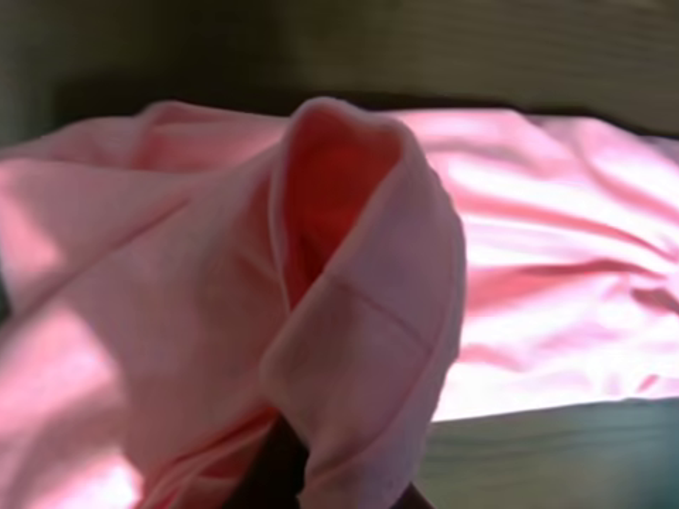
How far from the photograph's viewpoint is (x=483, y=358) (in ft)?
0.803

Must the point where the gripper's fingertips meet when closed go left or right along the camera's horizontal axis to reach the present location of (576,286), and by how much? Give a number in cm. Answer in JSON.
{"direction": "right", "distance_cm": 13.5}

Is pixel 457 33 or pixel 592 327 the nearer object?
pixel 457 33

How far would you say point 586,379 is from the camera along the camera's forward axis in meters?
0.285

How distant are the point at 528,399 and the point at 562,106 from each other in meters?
0.171

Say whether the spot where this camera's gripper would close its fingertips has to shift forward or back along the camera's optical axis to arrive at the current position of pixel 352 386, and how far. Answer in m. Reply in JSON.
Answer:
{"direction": "back", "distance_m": 0.019}

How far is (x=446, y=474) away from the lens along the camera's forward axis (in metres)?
0.288

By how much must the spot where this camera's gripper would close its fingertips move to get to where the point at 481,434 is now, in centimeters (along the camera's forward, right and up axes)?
(19.4, 9.4, -7.8)

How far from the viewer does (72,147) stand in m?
0.172

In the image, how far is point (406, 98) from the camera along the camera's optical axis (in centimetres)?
22.0

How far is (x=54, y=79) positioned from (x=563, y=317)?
268mm

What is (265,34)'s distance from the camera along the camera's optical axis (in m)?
0.192

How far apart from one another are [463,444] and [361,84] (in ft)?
0.721

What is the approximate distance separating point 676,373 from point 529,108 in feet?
0.679

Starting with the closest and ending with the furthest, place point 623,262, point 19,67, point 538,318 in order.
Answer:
point 19,67, point 538,318, point 623,262

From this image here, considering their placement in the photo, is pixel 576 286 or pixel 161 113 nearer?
pixel 161 113

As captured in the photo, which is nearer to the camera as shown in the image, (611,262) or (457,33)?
(457,33)

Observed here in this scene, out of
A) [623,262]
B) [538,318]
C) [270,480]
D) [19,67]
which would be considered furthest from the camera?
[623,262]

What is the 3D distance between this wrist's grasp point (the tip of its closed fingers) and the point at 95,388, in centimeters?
11.2

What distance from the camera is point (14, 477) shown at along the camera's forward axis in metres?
0.166

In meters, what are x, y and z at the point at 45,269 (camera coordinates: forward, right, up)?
(0.170, -0.113, -0.006)

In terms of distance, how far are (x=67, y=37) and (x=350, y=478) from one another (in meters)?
0.187

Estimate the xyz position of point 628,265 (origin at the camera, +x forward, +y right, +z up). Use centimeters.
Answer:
(27.3, 16.7, -0.6)

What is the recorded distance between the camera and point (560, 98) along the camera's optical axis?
250mm

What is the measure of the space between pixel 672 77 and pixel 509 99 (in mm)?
111

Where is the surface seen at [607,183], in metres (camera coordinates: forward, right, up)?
(0.252, 0.143, 0.038)

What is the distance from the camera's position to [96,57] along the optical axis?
0.569 ft
